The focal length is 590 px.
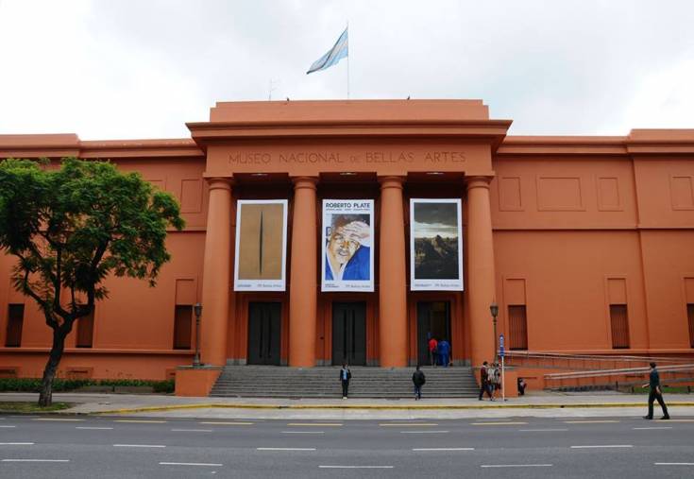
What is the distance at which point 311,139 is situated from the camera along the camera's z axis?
28859mm

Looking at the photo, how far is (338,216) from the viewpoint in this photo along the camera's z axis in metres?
28.4

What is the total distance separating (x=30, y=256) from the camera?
22.4 m

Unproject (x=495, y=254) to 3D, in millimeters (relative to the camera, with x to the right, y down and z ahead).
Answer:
(7693, 784, 30547)

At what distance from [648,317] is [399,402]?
14.8m

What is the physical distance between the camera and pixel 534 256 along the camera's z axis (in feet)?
100

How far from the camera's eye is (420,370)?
82.9 feet

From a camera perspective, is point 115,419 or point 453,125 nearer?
point 115,419

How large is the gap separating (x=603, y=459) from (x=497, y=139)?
19.9 meters

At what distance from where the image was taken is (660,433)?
48.0ft

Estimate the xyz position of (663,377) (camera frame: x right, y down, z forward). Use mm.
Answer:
(15146, 6601, 28188)

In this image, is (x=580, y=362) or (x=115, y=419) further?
(x=580, y=362)

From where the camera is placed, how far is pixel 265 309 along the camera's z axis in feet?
101

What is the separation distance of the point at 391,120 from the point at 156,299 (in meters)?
15.1

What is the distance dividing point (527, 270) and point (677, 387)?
27.9ft

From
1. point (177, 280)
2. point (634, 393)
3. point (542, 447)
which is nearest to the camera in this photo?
point (542, 447)

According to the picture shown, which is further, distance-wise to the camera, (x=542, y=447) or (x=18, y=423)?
(x=18, y=423)

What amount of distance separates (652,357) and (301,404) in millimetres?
18245

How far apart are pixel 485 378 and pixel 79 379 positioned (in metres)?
19.6

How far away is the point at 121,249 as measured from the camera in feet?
70.6

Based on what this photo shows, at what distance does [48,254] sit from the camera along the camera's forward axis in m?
23.6

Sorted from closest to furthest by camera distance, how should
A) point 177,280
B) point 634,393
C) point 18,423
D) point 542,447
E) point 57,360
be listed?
point 542,447 → point 18,423 → point 57,360 → point 634,393 → point 177,280

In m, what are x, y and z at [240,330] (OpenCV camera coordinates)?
(-5.49, 4.67, 30.30)
